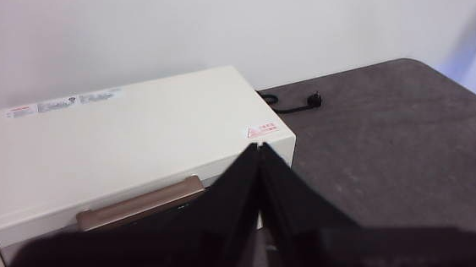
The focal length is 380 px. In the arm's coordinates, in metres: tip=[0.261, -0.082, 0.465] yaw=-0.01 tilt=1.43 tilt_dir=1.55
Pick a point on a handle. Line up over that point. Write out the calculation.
Handle: pixel (139, 204)
Where the gripper would land: below the image
Error right in the image ≈ -0.114 m
Error up in the image ≈ 0.211 m
Image right, in the arm's axes = (cos(yaw), sin(yaw)) = (cos(-0.01), sin(-0.01)) = (1.000, -0.010)
Image up, in the arm's axes = (-sin(yaw), cos(yaw)) = (0.010, 1.000)
Move = error right * image right + error up * image up = -0.114 * (1.000, -0.010) + 0.211 * (0.010, 1.000) = (-0.112, 0.212) m
New position = tip + move = (0.261, -0.082) + (-0.112, 0.212) = (0.149, 0.130) m
Length of the move = sqrt((-0.112)^2 + 0.212^2) = 0.240 m
Lined up to begin with (within 0.02 m)? 0.240 >= 0.02, so no
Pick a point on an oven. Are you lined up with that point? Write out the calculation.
Oven: pixel (134, 154)
Where the gripper would land: below the image
Error right in the image ≈ -0.136 m
Error up in the image ≈ 0.274 m
Image right, in the arm's axes = (cos(yaw), sin(yaw)) = (cos(-0.01), sin(-0.01)) = (1.000, -0.010)
Image up, in the arm's axes = (-sin(yaw), cos(yaw)) = (0.010, 1.000)
Move = error right * image right + error up * image up = -0.136 * (1.000, -0.010) + 0.274 * (0.010, 1.000) = (-0.133, 0.275) m
New position = tip + move = (0.261, -0.082) + (-0.133, 0.275) = (0.128, 0.193) m
Length of the move = sqrt((-0.133)^2 + 0.275^2) = 0.305 m
Lined up (within 0.02 m)? 0.305 >= 0.02, so no
